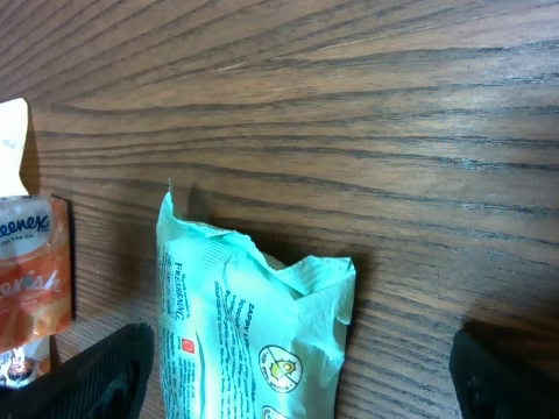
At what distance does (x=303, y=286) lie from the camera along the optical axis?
0.101 meters

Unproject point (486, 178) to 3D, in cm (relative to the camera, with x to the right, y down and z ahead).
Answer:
(4.9, -0.7, 8.6)

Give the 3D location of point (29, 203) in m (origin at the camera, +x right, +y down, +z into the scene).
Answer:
(-0.122, -0.003, 0.193)

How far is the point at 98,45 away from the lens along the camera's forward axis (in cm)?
17.3

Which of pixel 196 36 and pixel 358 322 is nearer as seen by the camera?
pixel 358 322

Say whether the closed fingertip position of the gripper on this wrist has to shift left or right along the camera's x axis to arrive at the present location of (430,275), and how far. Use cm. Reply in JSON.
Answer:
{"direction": "right", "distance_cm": 3.4}

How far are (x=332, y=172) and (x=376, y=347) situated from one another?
0.173 ft

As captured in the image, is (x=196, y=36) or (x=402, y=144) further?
(x=196, y=36)

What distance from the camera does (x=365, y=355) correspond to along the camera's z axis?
11.1 centimetres

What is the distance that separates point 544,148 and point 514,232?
0.065 feet

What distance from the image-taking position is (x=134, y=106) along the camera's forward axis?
0.162m

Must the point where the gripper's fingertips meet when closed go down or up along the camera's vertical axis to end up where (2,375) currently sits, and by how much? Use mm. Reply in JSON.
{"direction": "down", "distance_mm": 63}

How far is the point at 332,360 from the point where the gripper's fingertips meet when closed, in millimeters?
21

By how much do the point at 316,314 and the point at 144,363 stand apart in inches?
1.75

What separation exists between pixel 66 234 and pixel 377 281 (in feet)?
0.565

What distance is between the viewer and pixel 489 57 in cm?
8.2

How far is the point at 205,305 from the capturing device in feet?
0.385

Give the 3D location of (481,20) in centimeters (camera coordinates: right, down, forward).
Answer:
(4.6, -4.3, 8.2)

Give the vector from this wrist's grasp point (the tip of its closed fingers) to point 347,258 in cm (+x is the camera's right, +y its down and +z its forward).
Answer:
(1.3, -2.1, 1.0)

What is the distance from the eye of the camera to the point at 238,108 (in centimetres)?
12.9

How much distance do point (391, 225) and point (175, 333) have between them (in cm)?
7.8

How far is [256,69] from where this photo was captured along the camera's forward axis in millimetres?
122

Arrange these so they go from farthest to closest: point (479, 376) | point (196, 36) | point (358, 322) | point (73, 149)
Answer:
point (73, 149) → point (196, 36) → point (358, 322) → point (479, 376)

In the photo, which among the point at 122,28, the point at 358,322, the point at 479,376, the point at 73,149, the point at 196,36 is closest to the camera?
the point at 479,376

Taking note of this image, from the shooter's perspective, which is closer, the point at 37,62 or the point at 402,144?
the point at 402,144

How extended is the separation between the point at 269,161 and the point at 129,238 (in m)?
0.089

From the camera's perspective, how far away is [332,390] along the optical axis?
115mm
